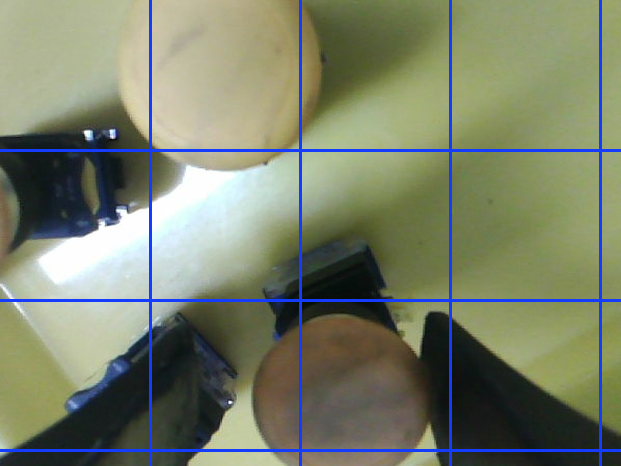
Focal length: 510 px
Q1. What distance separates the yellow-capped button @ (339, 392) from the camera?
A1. 10.3 cm

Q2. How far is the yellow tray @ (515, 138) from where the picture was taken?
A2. 16.9 cm

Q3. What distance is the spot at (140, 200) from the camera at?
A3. 17.6 cm

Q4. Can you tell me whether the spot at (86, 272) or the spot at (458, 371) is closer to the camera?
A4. the spot at (458, 371)

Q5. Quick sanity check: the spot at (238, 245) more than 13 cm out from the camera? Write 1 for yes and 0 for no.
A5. 1

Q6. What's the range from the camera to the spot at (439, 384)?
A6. 10.3 cm

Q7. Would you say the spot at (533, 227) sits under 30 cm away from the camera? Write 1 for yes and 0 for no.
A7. 1

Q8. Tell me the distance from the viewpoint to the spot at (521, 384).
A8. 8.5 cm

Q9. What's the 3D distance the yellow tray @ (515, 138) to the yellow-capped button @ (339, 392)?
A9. 11.0 cm

